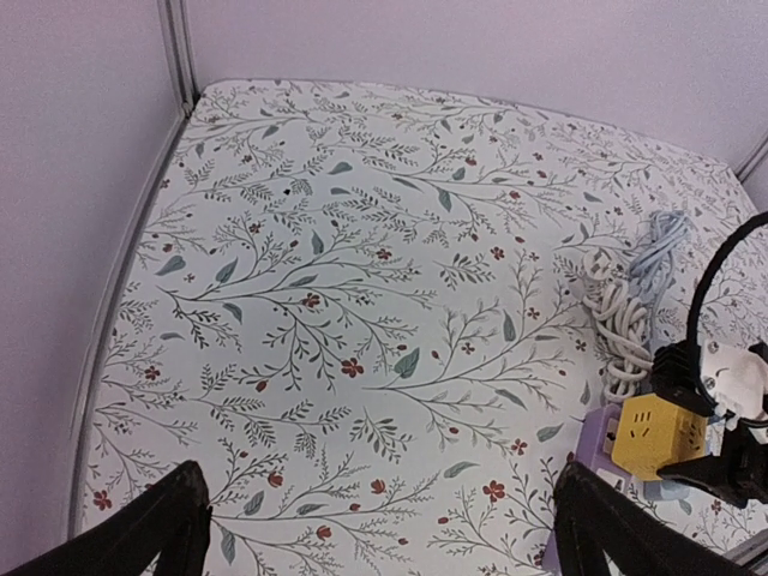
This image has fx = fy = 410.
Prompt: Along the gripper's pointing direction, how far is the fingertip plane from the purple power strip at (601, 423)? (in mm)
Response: 170mm.

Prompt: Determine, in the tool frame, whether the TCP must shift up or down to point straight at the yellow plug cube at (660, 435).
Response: Down.

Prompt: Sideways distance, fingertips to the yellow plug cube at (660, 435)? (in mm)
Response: Right: 211mm.

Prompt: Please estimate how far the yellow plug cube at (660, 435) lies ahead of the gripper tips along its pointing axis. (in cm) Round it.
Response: 11cm.

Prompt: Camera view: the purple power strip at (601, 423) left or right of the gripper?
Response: Right.

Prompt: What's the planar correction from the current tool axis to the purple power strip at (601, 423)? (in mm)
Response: Right: 195mm and down: 158mm.

